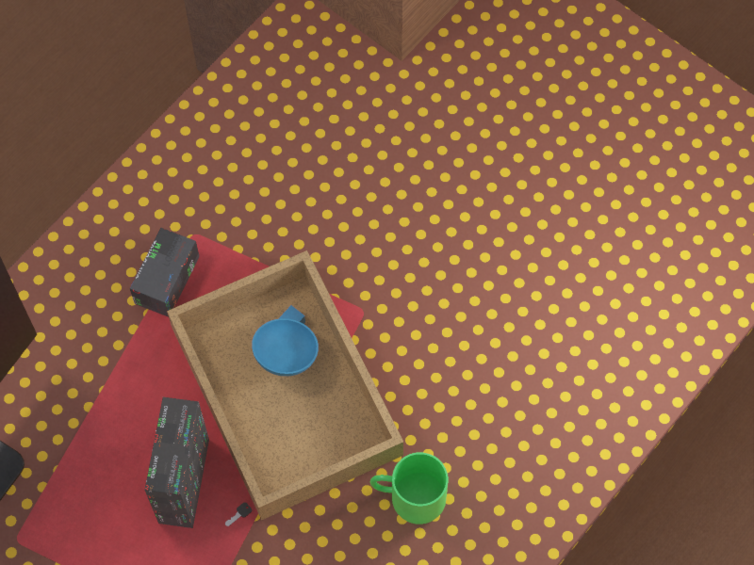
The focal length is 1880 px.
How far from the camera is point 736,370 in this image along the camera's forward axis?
3.97 metres

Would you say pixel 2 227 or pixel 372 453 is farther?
pixel 2 227

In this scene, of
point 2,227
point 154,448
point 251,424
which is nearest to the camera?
point 154,448

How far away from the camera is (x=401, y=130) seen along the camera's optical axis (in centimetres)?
339.2

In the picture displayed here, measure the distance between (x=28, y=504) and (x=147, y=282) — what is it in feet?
1.38

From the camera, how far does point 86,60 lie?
13.998 feet

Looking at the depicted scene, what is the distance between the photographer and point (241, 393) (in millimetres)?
3195

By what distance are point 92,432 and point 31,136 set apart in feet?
3.97

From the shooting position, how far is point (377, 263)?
329.2 centimetres

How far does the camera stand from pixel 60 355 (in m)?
3.23

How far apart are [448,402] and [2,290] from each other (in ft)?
2.57

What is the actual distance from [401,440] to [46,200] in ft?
4.49

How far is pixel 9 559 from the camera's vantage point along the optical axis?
3.09 metres

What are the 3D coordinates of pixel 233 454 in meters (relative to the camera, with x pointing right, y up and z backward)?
(-0.236, -0.283, -3.092)

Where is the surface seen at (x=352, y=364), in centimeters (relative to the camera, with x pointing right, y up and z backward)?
(-4.0, -13.9, -316.7)

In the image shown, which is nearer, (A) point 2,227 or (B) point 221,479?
(B) point 221,479

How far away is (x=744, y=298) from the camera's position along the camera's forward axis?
10.705 feet
